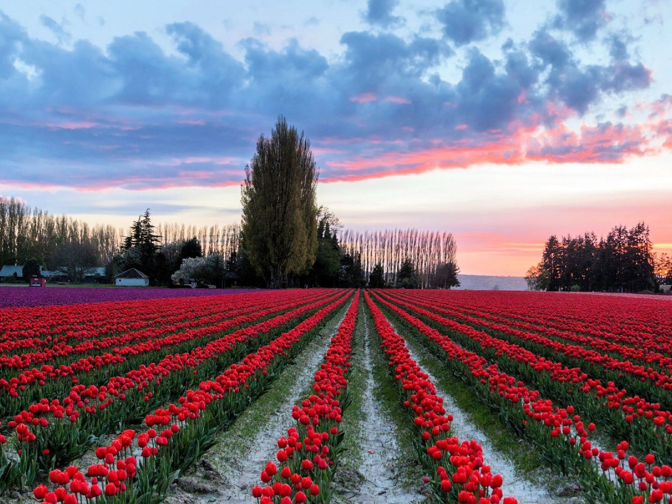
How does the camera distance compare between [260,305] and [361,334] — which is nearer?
[361,334]

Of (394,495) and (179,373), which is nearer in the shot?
(394,495)

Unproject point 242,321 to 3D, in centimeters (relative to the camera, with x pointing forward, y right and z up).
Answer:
(1642, -301, -226)

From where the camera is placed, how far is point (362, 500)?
17.2ft

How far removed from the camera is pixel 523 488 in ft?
18.1

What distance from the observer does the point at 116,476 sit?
3.77 meters

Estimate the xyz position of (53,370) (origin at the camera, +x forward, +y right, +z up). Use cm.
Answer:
(778, -434, -182)

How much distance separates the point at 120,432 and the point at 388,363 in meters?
6.25

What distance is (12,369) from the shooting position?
26.5 feet

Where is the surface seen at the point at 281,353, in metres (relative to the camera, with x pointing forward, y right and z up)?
(10.87, -1.16, -2.16)

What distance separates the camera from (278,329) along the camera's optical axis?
15.7 meters

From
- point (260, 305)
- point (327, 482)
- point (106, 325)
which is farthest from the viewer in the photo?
point (260, 305)

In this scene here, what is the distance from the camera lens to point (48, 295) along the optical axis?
90.9 ft

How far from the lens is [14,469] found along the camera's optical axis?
449 centimetres

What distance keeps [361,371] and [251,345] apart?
2.87 m

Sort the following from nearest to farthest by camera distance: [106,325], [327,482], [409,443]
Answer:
[327,482] → [409,443] → [106,325]

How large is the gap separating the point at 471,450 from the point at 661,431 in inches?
106

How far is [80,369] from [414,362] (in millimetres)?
5585

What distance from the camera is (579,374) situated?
939 cm

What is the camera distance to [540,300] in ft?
121

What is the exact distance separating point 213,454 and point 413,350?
31.5 feet

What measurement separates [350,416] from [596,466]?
3772 millimetres

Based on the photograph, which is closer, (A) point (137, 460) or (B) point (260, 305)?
(A) point (137, 460)
